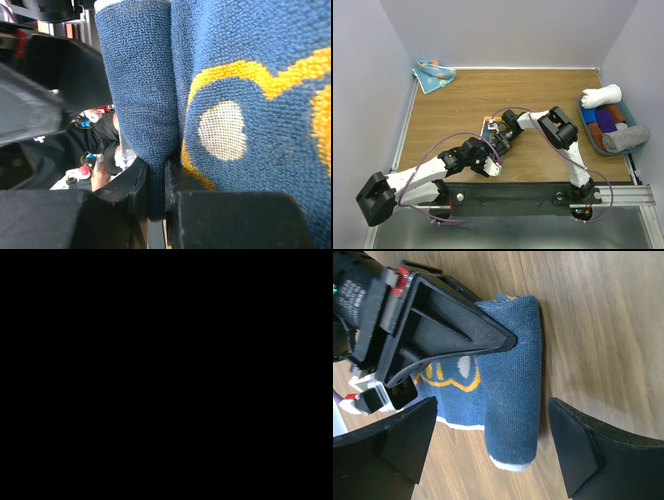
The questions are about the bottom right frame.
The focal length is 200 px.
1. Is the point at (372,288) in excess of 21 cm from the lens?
no
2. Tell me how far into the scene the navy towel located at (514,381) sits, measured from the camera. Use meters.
0.156 m.
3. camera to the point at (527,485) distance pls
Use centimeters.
The camera is 22.4 cm from the point at (527,485).
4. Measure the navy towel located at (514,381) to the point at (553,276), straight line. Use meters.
I get 0.082 m.
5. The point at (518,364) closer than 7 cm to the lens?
no
